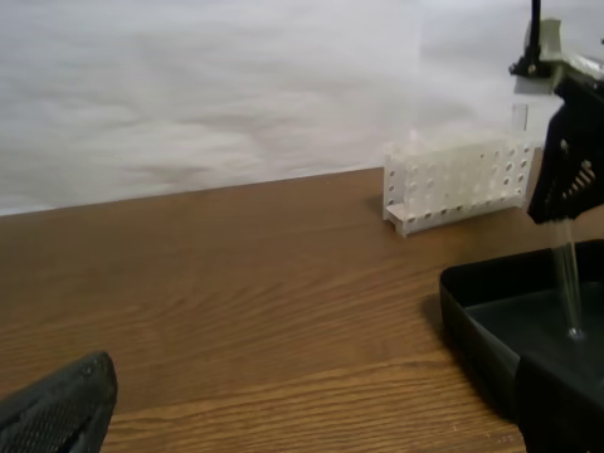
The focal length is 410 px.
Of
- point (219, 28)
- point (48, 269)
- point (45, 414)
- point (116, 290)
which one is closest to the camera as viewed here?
point (45, 414)

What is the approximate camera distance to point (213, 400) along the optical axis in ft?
0.992

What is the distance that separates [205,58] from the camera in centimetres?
54.5

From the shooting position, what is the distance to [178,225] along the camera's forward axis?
1.780 feet

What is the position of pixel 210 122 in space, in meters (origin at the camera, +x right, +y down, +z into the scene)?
(-0.130, -0.148, 0.586)

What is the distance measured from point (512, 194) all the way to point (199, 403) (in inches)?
16.90

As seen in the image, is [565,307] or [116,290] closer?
[565,307]

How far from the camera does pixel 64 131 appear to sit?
0.562m

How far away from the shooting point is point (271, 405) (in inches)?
11.61

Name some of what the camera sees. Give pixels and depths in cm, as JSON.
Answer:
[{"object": "upright test tube", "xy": [568, 283], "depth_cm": 35.3}]

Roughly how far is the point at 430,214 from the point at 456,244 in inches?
1.94

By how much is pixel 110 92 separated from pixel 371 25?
0.365m

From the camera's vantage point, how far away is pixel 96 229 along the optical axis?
1.797 ft

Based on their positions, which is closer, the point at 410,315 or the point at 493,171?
the point at 410,315

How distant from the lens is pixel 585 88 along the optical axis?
25.7 cm

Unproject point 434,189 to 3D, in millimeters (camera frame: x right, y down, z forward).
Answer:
(155, -43, 471)

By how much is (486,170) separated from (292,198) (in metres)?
0.258

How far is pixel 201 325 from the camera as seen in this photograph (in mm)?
373
